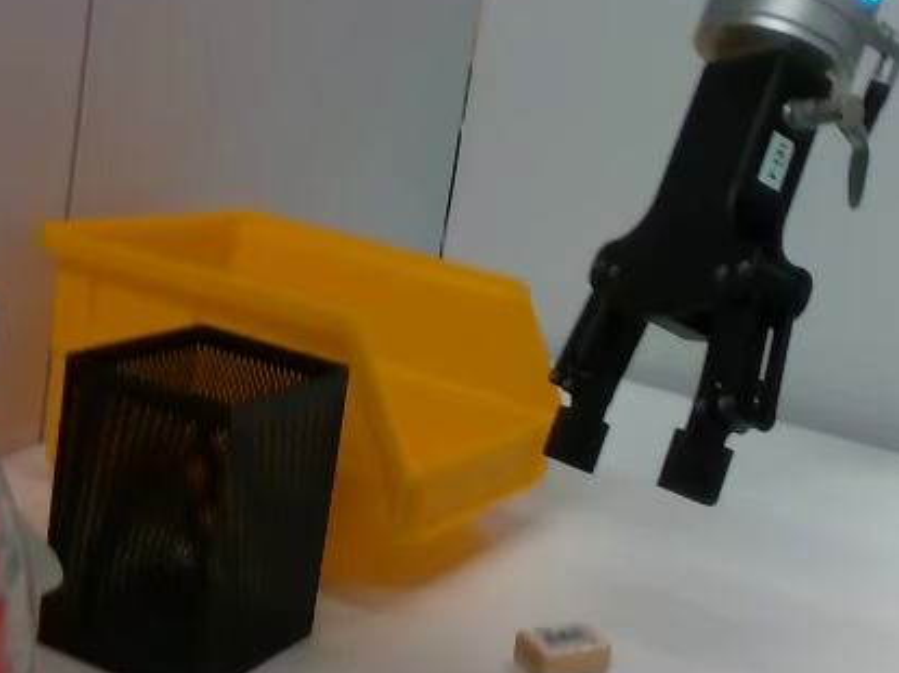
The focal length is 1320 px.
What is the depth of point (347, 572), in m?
0.562
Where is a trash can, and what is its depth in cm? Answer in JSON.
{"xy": [341, 342], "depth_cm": 54.0}
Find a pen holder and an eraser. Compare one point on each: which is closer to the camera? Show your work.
Pen holder: at (189, 539), depth ≈ 44.7 cm
Eraser: at (562, 648), depth ≈ 51.3 cm
Comparison: 44.7 < 51.3
Closer: pen holder
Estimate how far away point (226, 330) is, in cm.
57.0
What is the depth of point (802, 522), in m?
0.733
